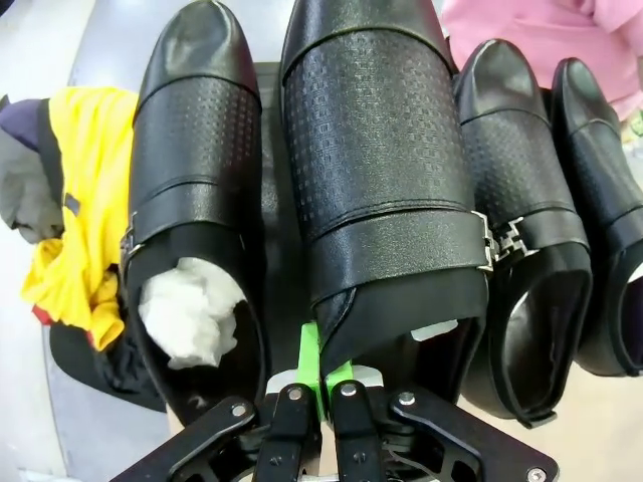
Is the camera more than 1000 mm away from the yellow cloth at (x=76, y=211)? Yes or no?
no

Is the spot at pixel (x=329, y=148) nearer to the camera than the spot at pixel (x=576, y=305), or the other way round?
the spot at pixel (x=329, y=148)

Is the spot at pixel (x=554, y=30) or the spot at pixel (x=145, y=440) the nearer one?
the spot at pixel (x=554, y=30)

Tell me the distance from the viewpoint to the spot at pixel (x=63, y=391).
1076 mm

If I'm looking through this camera, how far away is the spot at pixel (x=153, y=247)?
158 mm

What is the true 3D distance from the spot at pixel (x=153, y=247) to the yellow cloth at (x=76, y=211)?
490 mm

